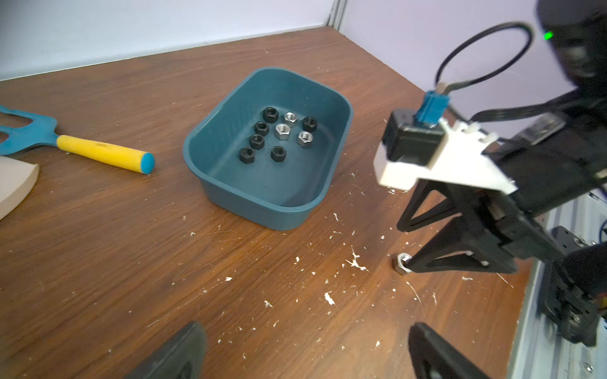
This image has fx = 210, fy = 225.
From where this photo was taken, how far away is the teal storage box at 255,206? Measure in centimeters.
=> 22.3 centimeters
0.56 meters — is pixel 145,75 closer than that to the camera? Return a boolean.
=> true
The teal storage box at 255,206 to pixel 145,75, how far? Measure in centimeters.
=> 35.1 centimeters
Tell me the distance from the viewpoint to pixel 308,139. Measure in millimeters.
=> 364 millimeters
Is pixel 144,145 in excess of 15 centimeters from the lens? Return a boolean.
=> true
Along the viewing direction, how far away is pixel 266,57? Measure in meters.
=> 0.498 meters
